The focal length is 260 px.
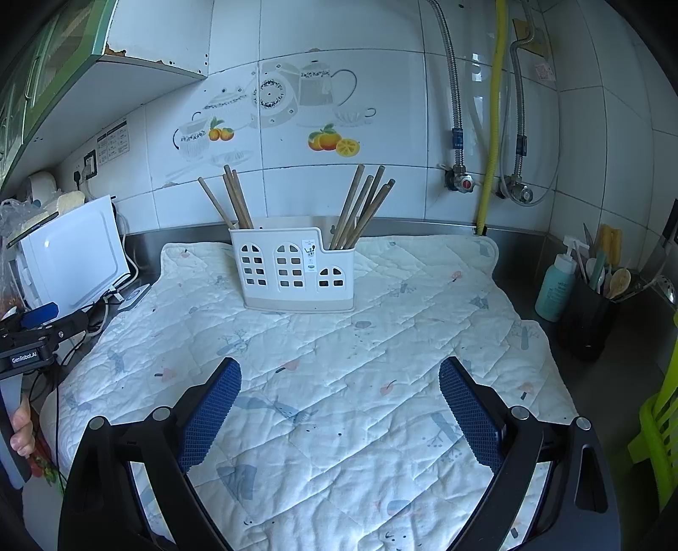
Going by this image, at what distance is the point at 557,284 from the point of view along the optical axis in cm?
35.0

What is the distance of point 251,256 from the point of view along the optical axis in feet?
1.286

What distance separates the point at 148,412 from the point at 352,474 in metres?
0.255

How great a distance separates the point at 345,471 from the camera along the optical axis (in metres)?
0.198

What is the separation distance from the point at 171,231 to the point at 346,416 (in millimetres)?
602

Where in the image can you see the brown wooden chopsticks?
(360, 208)

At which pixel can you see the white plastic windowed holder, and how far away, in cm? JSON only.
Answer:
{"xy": [293, 271], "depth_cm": 39.6}

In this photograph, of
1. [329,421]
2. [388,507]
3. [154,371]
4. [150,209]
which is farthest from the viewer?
[150,209]

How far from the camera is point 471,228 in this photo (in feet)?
1.573

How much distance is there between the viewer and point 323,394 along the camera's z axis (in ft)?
0.925

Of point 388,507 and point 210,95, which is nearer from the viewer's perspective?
point 388,507

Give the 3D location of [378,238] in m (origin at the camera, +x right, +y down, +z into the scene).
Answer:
(0.079, -0.098, 0.506)

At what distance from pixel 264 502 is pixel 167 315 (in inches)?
15.25

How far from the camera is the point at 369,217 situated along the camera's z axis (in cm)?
32.9

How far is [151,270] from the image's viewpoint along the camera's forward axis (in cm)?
62.7

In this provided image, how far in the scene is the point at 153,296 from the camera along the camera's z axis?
1.573 feet

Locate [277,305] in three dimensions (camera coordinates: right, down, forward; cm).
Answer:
(-10.1, 2.8, 42.8)

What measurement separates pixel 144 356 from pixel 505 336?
1.856 feet

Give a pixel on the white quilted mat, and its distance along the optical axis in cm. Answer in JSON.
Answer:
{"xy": [339, 424], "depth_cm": 24.5}

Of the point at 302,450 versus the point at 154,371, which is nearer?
the point at 302,450
